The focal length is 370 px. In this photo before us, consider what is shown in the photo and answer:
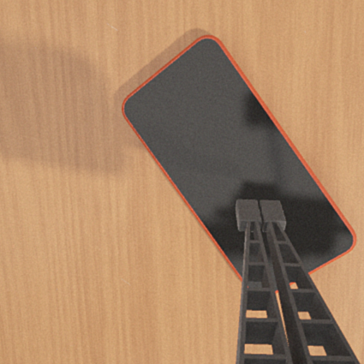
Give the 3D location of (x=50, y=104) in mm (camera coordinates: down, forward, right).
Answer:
(-47, 226, -81)

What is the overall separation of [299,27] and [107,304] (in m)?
0.203

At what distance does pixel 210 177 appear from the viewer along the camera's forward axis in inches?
8.08

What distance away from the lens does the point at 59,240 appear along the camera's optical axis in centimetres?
24.3

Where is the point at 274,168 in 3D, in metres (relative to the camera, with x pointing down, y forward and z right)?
(-0.007, 0.197, 0.050)

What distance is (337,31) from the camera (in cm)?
18.5

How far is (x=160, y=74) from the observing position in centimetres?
20.0

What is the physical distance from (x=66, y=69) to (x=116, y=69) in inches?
1.26

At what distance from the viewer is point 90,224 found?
23.6cm

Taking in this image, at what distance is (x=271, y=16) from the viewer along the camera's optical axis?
0.190 metres

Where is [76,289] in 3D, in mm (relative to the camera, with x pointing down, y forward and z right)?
(71, 247, -70)

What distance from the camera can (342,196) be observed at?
200 millimetres

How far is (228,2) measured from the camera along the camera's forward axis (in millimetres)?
194

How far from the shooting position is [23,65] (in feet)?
0.739

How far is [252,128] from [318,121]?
0.036 metres
